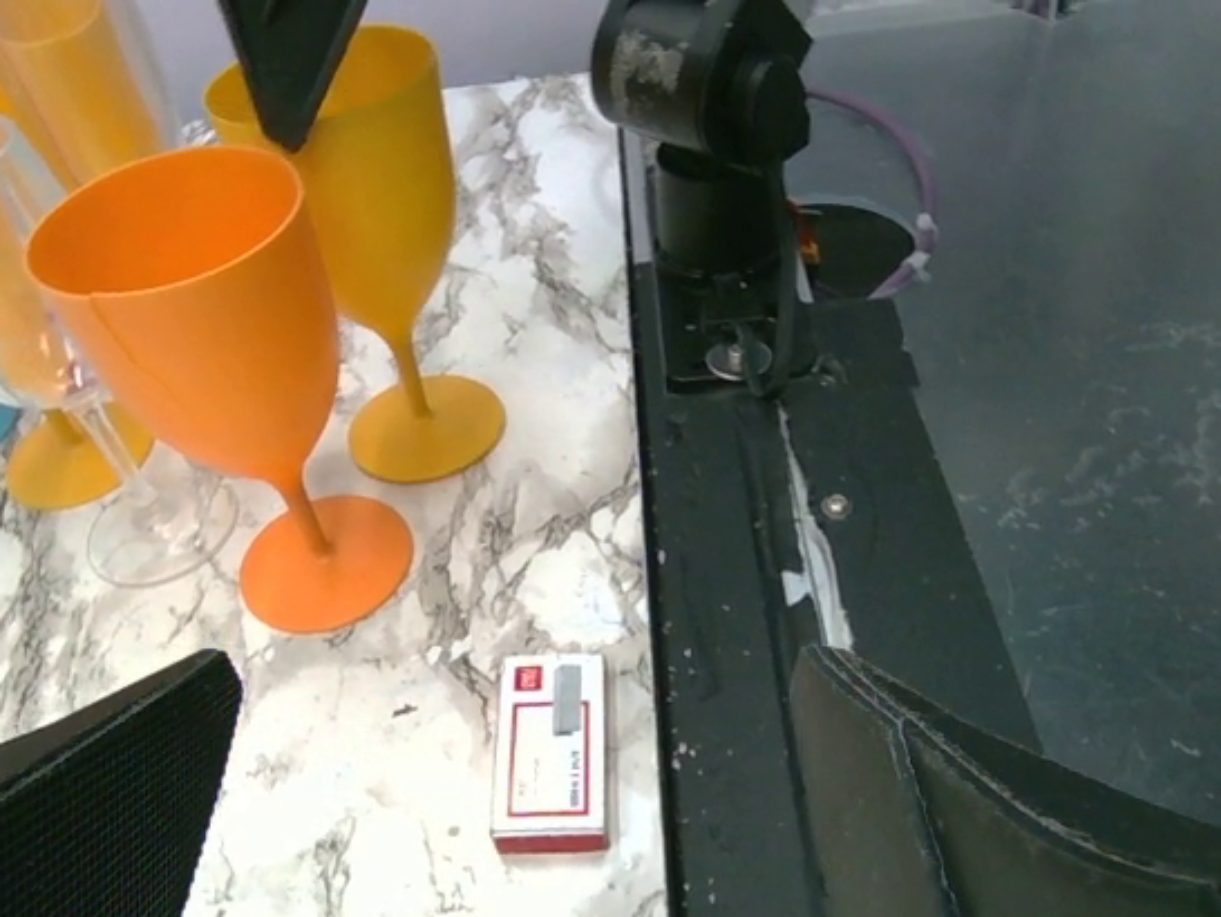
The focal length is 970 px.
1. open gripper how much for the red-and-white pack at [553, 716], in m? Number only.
0.037
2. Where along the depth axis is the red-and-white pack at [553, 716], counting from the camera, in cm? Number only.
33.5
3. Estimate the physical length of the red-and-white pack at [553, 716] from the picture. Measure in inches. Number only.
2.7
